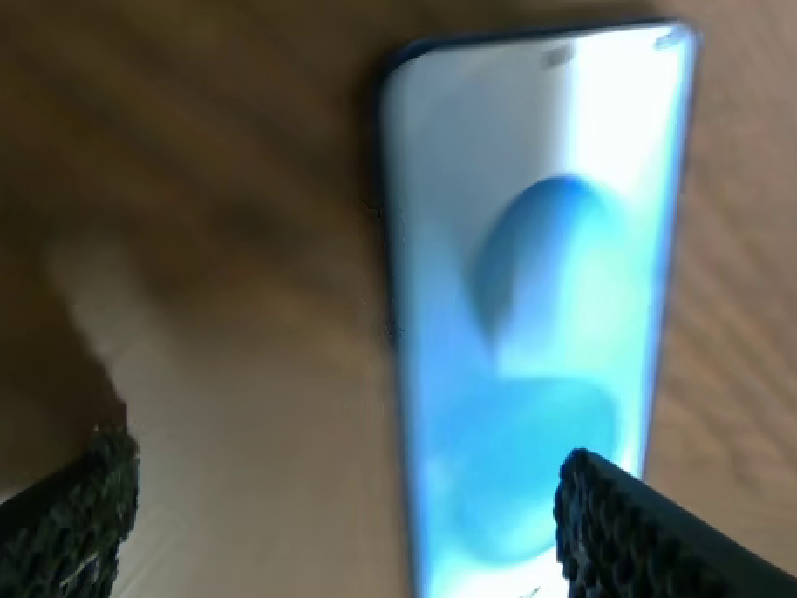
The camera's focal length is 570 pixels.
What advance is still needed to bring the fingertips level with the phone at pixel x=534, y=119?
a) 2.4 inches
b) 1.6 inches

b

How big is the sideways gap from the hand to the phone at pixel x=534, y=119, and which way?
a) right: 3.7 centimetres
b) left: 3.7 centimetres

a

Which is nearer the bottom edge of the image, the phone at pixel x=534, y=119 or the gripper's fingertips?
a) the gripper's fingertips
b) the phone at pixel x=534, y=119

a

